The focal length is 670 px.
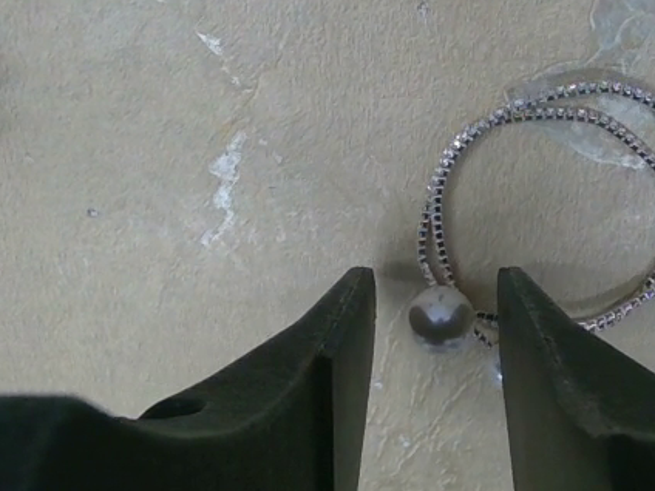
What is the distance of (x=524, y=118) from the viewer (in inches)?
5.35

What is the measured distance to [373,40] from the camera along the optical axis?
0.450 feet

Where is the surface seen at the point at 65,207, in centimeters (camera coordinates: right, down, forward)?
(-6.1, -0.9, 17.2)

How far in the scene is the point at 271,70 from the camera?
14.5 centimetres

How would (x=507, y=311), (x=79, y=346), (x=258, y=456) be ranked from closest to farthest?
1. (x=258, y=456)
2. (x=507, y=311)
3. (x=79, y=346)

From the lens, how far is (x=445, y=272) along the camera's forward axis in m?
0.15

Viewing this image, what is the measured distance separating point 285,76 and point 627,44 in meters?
0.07

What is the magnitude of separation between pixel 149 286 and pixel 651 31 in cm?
13.0

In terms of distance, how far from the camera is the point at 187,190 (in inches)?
6.38

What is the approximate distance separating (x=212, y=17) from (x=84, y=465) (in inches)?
4.80

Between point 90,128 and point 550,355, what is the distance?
11.8 cm

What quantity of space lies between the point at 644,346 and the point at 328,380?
97mm

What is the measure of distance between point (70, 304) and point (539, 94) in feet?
0.42

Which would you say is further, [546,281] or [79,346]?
[79,346]

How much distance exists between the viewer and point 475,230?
149mm

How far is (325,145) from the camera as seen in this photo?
14.9 cm

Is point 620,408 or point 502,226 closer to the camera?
point 620,408

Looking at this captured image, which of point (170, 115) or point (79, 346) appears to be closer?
point (170, 115)

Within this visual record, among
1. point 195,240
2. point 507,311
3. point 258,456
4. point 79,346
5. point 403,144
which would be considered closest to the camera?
point 258,456

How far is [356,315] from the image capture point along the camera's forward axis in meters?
0.12

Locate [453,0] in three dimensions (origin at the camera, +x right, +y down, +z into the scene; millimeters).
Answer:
(25, -49, 130)

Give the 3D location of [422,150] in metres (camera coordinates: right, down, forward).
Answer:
(0.021, -0.021, 0.144)

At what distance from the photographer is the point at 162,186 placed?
6.42 inches
